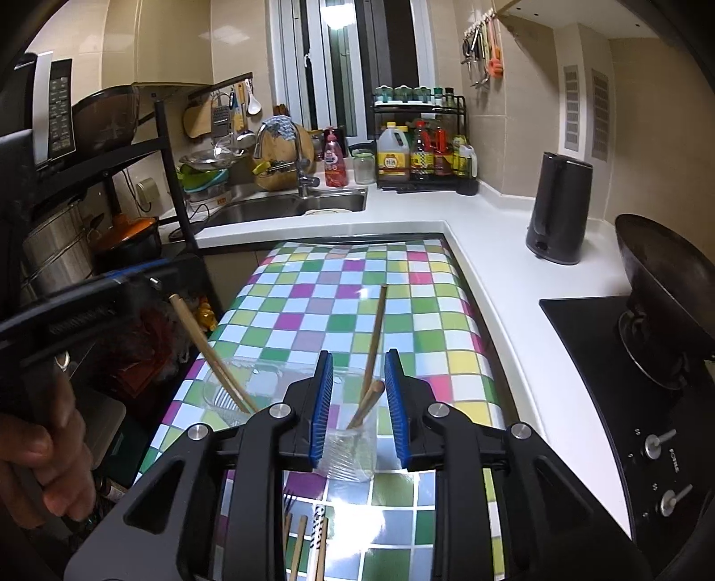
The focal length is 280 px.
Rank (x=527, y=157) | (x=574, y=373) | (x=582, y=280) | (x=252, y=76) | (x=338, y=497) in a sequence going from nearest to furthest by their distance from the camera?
1. (x=338, y=497)
2. (x=574, y=373)
3. (x=582, y=280)
4. (x=527, y=157)
5. (x=252, y=76)

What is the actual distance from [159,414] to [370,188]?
1.18 meters

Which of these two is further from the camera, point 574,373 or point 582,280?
point 582,280

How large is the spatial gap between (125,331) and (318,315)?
2.023ft

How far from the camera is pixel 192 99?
0.98m

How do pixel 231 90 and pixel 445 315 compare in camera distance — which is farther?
pixel 231 90

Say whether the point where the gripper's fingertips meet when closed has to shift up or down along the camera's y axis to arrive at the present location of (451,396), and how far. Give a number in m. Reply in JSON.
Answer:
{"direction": "down", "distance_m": 0.105}

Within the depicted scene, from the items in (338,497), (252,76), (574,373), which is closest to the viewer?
(338,497)

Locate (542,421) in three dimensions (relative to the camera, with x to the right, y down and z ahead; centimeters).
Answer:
(21.2, 14.8, 23.6)

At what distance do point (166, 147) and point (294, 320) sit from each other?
0.69 metres

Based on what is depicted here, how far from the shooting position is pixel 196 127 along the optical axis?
3.467 feet

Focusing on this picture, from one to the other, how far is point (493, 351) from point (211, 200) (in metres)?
1.26

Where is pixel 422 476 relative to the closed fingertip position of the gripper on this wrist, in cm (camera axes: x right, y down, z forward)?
(7.4, 17.4, 12.9)

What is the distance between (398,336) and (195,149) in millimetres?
1441

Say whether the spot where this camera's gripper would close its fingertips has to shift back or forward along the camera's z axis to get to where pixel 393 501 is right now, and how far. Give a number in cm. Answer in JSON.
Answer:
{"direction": "forward", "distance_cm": 10.8}

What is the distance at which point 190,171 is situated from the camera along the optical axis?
0.99m

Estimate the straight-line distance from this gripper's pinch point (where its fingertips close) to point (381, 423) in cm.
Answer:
23.9

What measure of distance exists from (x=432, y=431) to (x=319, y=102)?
1.46 metres

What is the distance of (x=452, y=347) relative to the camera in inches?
16.26

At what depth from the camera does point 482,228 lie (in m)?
0.69

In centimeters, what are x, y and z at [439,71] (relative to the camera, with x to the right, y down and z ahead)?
(38.0, -101.4, 91.1)

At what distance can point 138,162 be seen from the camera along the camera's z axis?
2.617 feet

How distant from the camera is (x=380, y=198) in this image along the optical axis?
972 millimetres

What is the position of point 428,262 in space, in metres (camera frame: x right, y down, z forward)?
(0.171, -0.074, 0.643)

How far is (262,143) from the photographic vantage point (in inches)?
35.96

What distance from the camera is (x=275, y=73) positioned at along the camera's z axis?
3.256 ft
